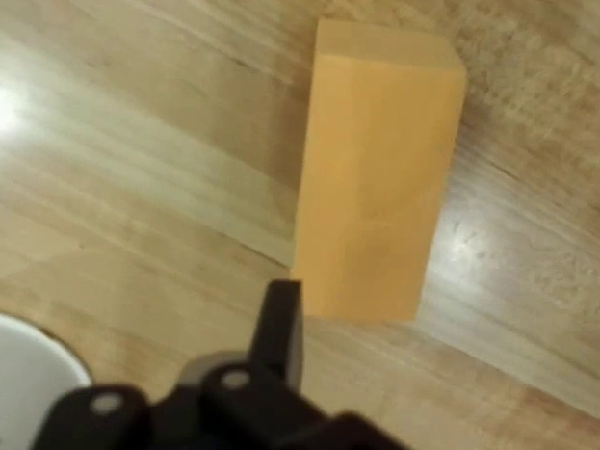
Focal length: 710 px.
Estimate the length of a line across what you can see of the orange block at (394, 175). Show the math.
Physical span ≈ 3.6 cm
Edges: (303, 165), (444, 181)
Span in pixels = √((444 - 303)² + (181 - 165)²) = 142 px
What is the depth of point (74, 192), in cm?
21.6
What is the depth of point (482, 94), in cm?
21.1
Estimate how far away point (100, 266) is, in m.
0.229
